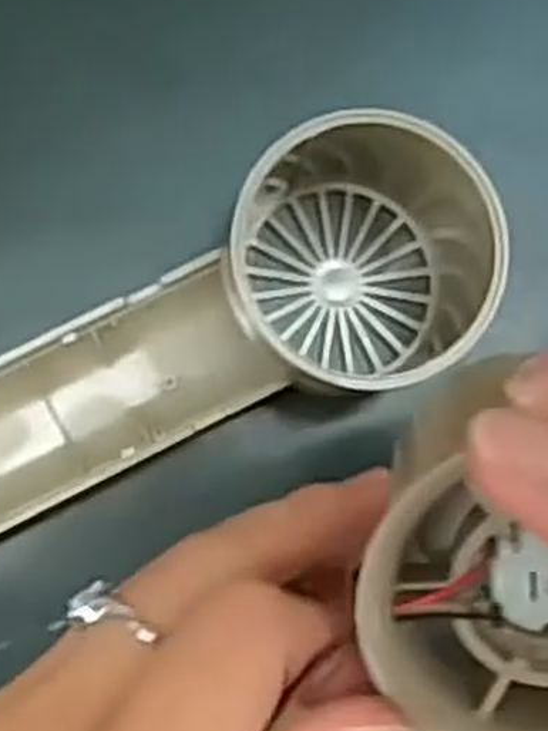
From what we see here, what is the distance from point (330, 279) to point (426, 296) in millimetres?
24

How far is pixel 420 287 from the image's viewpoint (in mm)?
286

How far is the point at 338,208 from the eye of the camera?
11.27 inches

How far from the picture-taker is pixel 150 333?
25.7 cm

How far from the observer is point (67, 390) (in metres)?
0.256

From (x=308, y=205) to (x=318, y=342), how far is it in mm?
34

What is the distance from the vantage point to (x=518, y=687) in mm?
173

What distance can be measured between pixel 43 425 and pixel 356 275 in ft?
0.282

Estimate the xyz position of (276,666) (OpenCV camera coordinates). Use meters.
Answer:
(0.000, 0.044, 0.164)

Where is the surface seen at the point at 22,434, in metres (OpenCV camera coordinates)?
(-0.056, 0.015, 0.255)

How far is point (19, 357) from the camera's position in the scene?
24.9cm

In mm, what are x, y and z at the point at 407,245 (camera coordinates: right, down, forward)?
(34, -30, 287)

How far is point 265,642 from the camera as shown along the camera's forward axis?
0.164 m

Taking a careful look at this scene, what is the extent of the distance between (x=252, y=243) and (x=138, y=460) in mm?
66

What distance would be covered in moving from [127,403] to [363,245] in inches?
2.88

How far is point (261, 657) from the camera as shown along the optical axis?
0.537 ft

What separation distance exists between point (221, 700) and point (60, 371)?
0.112 metres

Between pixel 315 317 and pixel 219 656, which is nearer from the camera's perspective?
pixel 219 656

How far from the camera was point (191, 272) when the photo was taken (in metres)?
0.254
